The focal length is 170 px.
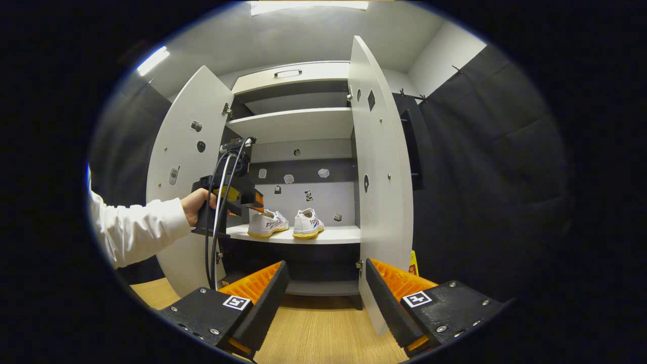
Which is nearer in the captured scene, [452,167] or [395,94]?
[452,167]

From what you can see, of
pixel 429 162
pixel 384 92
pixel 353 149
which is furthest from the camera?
pixel 429 162

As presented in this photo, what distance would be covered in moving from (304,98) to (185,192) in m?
0.631

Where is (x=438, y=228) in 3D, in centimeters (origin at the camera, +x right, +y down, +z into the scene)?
(72.0, 30.3, 80.6)

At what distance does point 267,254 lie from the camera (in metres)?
0.695

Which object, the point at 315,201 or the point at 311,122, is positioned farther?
the point at 315,201

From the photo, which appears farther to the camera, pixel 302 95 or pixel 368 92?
pixel 302 95

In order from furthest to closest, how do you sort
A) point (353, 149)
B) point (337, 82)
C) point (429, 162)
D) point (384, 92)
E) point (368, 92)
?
point (429, 162) → point (353, 149) → point (337, 82) → point (368, 92) → point (384, 92)

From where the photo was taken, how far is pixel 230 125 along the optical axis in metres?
0.530

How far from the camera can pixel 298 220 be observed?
0.454 meters

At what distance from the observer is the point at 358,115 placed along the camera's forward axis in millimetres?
383

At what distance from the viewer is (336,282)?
46.6cm

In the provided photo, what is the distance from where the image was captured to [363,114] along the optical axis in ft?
1.094

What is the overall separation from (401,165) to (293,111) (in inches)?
18.23

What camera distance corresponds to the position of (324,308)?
0.433 m

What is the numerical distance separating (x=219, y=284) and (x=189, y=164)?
498mm

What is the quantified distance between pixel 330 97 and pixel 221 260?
0.892 meters

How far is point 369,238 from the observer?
328 mm

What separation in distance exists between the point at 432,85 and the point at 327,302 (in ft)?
7.133

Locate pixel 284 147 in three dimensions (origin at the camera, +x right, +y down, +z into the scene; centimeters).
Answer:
(-20.2, -22.1, 78.6)

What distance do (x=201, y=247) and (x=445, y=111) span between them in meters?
1.470

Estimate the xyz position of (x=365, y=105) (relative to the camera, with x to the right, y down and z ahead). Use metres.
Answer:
(0.089, -0.198, 0.302)

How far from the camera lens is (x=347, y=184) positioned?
749 mm
